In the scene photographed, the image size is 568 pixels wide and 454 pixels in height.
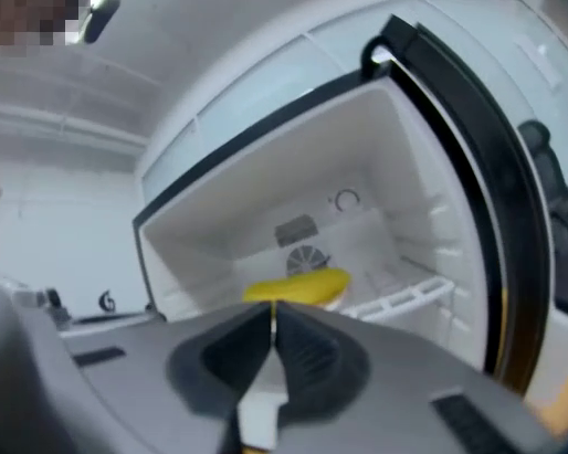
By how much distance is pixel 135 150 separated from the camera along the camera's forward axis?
1439mm

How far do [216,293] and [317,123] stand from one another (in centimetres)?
32.4

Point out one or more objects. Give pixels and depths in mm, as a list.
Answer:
- corn (295, 287): 200 mm

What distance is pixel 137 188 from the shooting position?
1.522 meters

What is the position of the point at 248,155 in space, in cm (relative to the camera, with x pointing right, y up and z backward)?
(-3.3, 6.8, -14.6)

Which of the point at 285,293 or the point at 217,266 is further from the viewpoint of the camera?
the point at 217,266

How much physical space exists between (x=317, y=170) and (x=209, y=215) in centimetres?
18.2

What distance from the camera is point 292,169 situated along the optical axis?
0.672ft

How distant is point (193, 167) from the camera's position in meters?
0.165

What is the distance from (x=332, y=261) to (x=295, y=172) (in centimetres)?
18.5

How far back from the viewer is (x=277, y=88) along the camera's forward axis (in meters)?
0.848

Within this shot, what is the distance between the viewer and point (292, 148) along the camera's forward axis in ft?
0.524

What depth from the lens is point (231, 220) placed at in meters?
0.321

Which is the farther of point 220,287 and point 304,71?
point 304,71

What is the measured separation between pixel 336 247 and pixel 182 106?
1.810 m

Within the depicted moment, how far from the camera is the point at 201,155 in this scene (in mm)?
1097

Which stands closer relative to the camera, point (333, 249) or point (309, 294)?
point (309, 294)

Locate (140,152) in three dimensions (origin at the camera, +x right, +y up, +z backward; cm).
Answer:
(-175.8, 91.6, -152.9)
